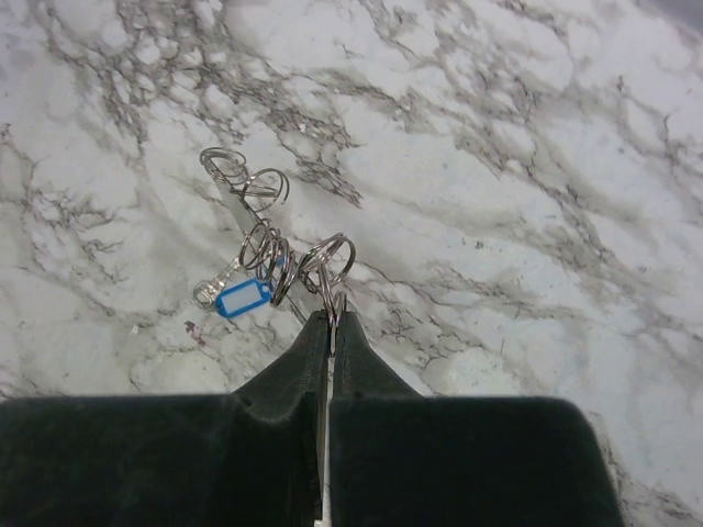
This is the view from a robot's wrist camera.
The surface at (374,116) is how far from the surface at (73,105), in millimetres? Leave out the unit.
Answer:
282
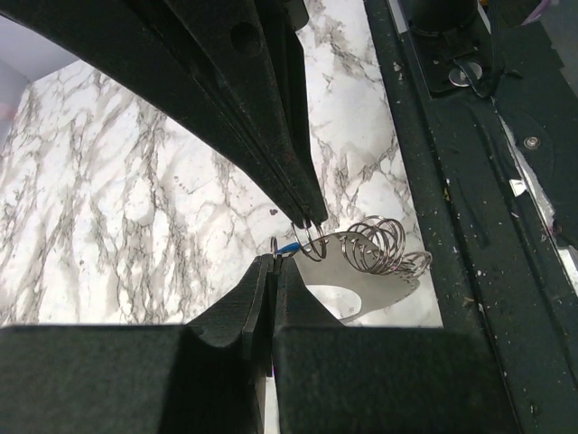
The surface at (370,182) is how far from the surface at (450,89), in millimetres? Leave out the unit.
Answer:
124
